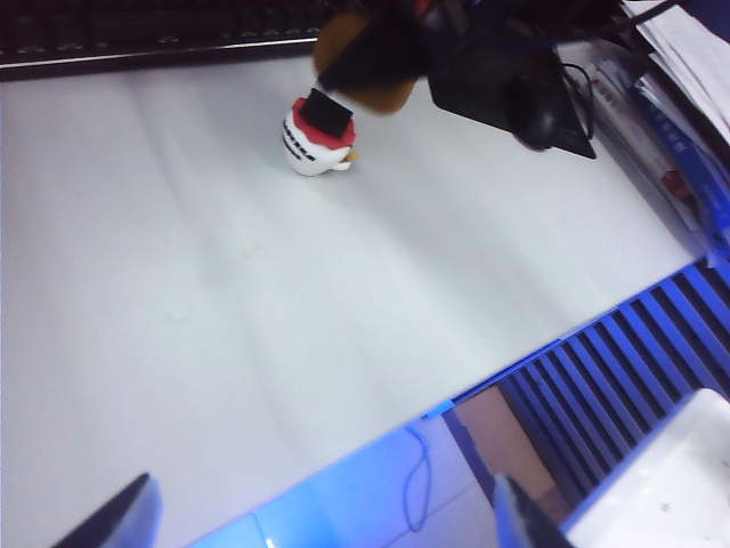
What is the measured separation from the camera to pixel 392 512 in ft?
3.89

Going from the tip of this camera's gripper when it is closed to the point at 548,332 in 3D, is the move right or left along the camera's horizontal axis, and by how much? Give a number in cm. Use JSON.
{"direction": "right", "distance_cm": 16.0}

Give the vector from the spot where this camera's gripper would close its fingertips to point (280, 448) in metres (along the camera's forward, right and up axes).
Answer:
(0.195, -0.044, -0.059)

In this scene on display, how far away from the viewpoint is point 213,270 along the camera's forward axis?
0.33 meters

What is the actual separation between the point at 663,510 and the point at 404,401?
23.0 cm

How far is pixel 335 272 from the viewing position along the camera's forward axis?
1.234 ft

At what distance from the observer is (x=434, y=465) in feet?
4.23

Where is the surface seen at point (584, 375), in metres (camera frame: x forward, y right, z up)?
(1.198, 0.484, -0.229)

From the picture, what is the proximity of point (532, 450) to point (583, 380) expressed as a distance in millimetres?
299

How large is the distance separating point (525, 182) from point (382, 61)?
11.90 inches

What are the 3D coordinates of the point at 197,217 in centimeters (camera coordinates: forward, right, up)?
(34.7, -11.8, 3.9)

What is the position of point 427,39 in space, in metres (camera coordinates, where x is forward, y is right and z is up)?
(0.281, 0.028, 0.127)

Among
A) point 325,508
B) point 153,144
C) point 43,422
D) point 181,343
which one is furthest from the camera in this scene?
point 325,508

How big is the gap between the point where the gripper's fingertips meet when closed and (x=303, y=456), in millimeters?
211

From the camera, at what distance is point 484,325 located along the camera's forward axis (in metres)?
0.42

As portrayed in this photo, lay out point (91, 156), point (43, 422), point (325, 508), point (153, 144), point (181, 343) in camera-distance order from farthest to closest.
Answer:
1. point (325, 508)
2. point (153, 144)
3. point (91, 156)
4. point (181, 343)
5. point (43, 422)

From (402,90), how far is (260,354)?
188 millimetres

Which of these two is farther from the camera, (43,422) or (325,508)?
(325,508)

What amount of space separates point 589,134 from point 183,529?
2.204ft

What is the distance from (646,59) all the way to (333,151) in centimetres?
50.8

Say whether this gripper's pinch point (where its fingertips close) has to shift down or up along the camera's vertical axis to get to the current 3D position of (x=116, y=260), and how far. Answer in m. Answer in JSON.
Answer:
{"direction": "up", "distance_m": 0.046}

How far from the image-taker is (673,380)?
1.03 meters

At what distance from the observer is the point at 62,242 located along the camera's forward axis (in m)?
0.30

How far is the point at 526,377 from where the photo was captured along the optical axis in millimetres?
1349

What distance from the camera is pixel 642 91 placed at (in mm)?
667

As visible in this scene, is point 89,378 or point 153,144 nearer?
point 89,378

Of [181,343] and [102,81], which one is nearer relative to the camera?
[181,343]
